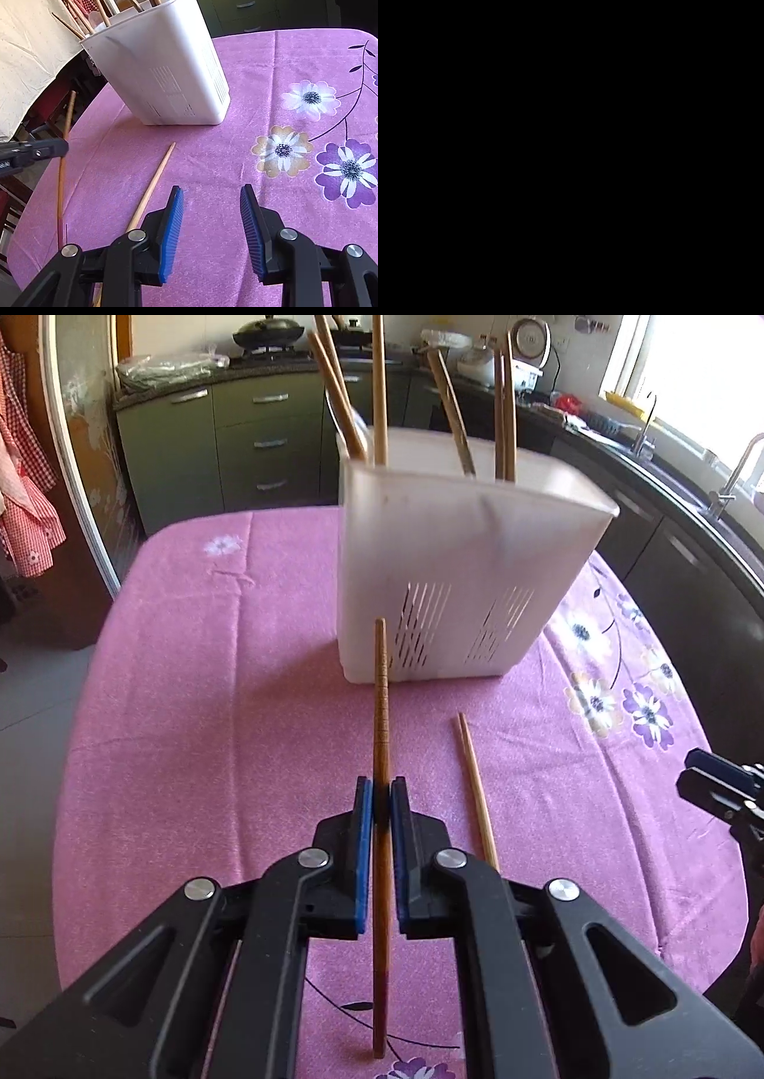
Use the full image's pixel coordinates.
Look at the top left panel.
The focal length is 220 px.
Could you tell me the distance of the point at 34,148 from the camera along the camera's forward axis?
183 mm

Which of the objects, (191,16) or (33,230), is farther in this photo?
(33,230)

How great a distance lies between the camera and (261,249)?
2.91 inches

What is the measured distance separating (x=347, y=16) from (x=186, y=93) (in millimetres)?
1375

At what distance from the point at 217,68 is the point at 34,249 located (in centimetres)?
38.3

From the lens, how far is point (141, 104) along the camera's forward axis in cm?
28.7

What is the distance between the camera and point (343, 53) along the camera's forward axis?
25.6 cm

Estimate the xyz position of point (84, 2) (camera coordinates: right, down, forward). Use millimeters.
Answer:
(-616, -828, 948)

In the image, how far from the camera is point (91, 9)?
98.9cm

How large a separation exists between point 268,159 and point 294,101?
8.9cm

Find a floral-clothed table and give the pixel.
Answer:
(320,117)

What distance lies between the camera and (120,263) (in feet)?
0.22

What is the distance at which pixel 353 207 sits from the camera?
0.488ft

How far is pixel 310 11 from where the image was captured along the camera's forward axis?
127.8cm

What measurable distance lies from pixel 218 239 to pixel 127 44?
20.7 cm

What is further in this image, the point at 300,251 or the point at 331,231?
the point at 331,231

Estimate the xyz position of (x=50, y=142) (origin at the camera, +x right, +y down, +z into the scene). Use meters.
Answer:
(-0.145, -0.008, 0.202)

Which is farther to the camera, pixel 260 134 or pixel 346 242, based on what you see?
pixel 260 134
